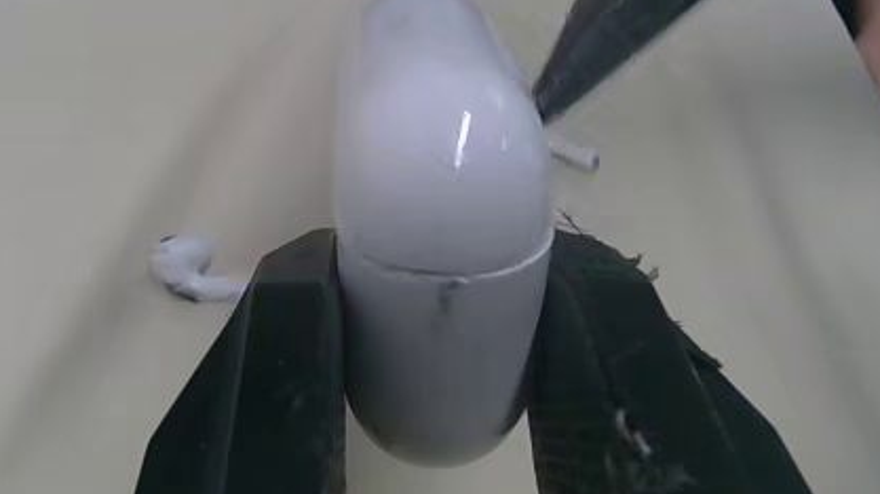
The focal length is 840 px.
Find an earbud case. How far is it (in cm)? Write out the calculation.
Position in the image: (435, 140)
Edge pixels: (336, 233), (551, 215)
Apparent size = √((551 - 336)² + (233 - 215)²) = 216 px
Physical size ≈ 1.9 cm
Distance from the camera = focal length · physical size / apparent size = 840 · 1.9 / 216 = 7.4 cm
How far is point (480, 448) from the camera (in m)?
0.082
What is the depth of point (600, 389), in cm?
6.4
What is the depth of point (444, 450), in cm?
8.0
